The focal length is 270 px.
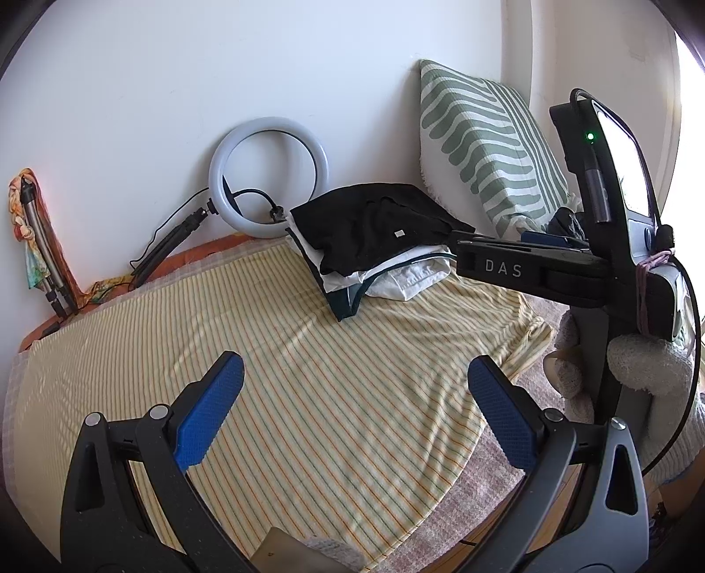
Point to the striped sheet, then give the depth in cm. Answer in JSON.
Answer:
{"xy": [309, 375], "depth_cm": 28.9}

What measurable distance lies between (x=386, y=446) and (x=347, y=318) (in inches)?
7.04

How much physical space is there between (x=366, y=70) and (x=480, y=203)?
17.05 inches

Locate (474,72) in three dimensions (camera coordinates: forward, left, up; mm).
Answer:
(668, -408, 702)

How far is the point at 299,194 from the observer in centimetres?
57.6

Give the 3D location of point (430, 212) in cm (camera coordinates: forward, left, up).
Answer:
(42.8, -12.3, 10.6)

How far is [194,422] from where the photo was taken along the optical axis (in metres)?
0.062

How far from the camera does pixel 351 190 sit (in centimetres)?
46.0

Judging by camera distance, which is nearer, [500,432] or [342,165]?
[500,432]

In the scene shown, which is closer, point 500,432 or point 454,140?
point 500,432

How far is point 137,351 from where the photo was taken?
285 mm

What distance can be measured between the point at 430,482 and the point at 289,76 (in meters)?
0.673

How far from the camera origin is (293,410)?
0.253 meters

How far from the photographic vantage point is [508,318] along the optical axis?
353 millimetres

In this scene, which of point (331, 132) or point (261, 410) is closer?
point (261, 410)

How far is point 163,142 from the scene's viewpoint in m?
0.363

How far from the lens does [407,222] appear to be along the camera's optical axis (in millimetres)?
398

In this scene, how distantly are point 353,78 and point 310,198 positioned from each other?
30.6 centimetres
